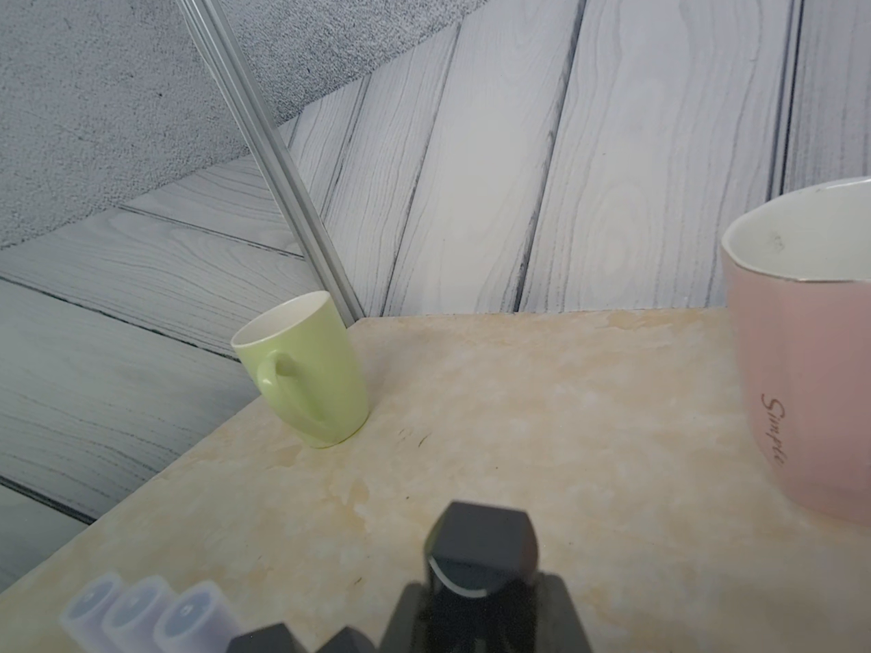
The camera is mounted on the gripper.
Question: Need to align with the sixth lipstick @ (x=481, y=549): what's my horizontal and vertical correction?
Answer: Right 0.1 centimeters, up 1.6 centimeters

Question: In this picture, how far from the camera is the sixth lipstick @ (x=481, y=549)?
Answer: ~8.5 centimeters

